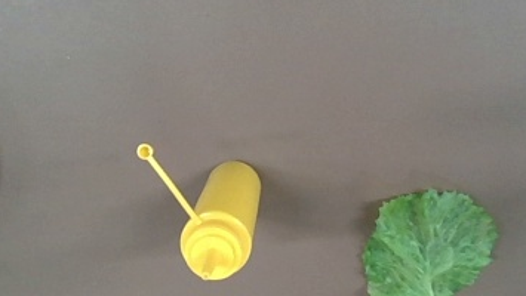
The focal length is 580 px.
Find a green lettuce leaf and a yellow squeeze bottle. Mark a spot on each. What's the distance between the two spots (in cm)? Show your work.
Green lettuce leaf: at (430, 244), depth: about 49.4 cm
Yellow squeeze bottle: at (220, 230), depth: about 36.5 cm
Offset across the image: about 17.4 cm
Depth offset = 49.4 - 36.5 = 12.9 cm
Distance = sqrt(offset across the image^2 + depth offset^2) = sqrt(17.4^2 + 12.9^2) = 21.7 cm
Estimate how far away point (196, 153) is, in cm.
50.3
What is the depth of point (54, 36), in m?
0.480
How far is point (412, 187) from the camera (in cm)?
50.2
